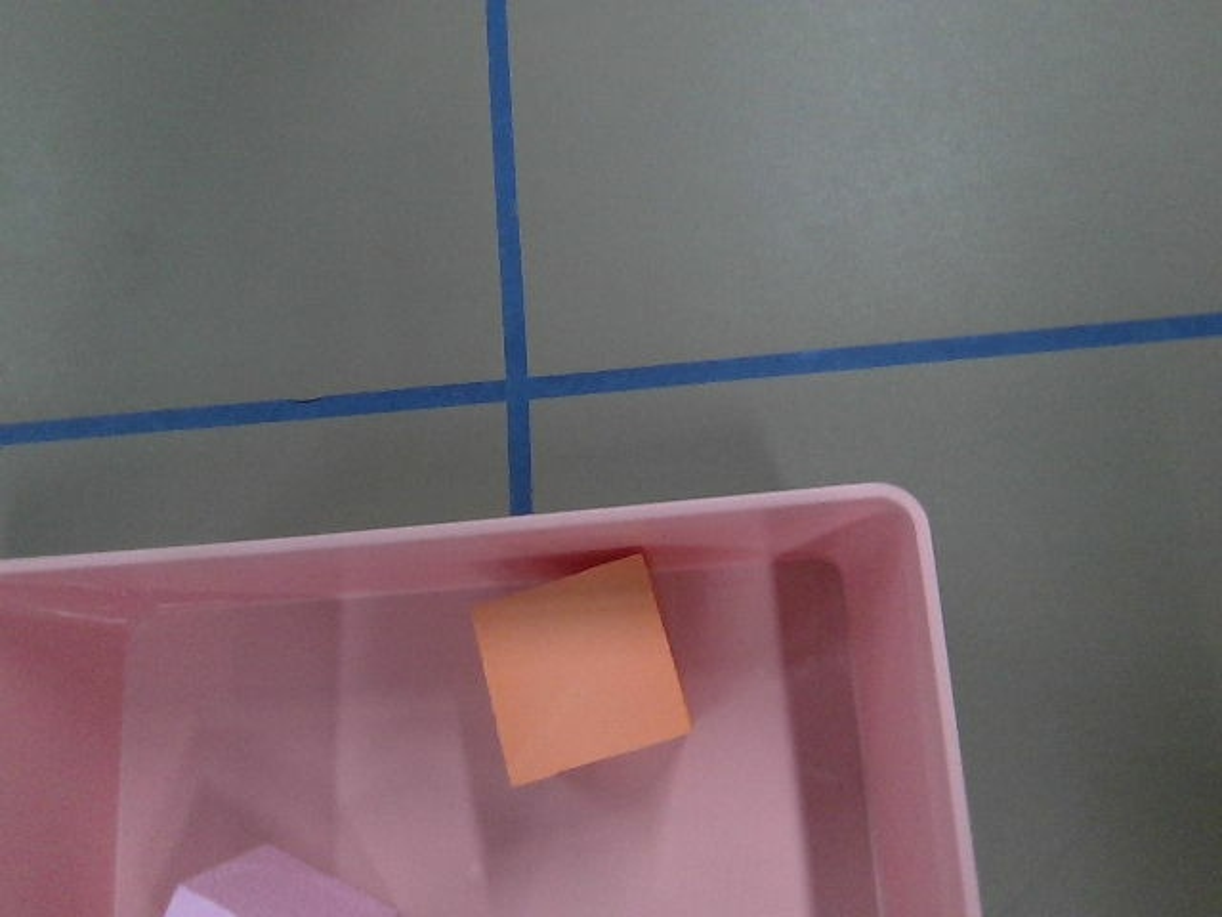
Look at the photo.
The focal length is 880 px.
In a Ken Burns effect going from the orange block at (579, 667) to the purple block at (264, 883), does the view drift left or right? left
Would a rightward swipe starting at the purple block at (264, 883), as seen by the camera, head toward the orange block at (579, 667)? yes
